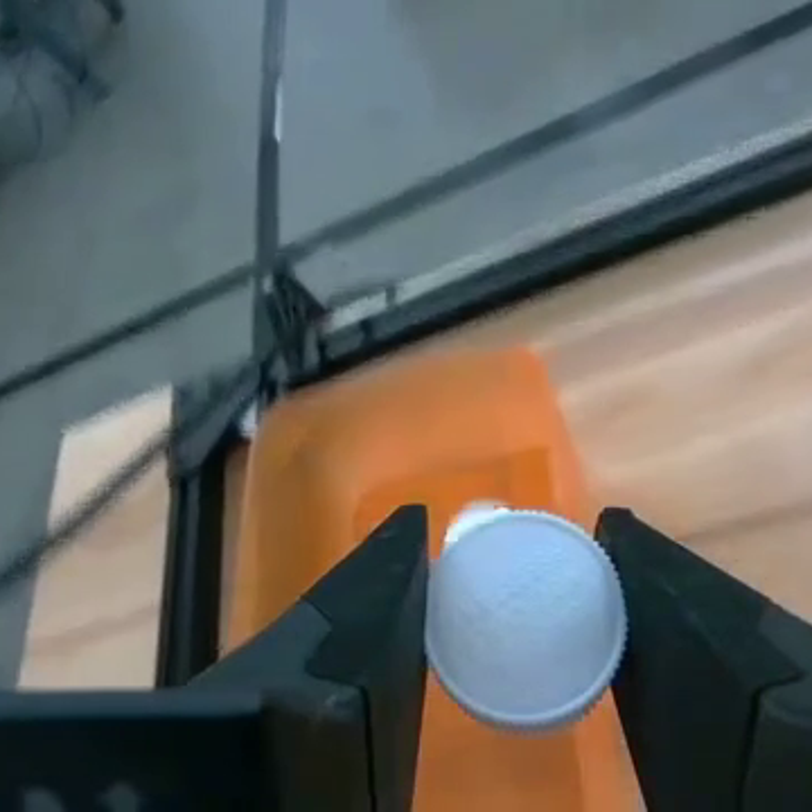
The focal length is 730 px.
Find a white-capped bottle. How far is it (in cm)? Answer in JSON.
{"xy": [524, 619], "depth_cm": 8.8}
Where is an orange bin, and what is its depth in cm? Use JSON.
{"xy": [393, 488], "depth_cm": 34.4}
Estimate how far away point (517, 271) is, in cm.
35.4
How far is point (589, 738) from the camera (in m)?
0.256
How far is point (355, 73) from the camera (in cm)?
206.5
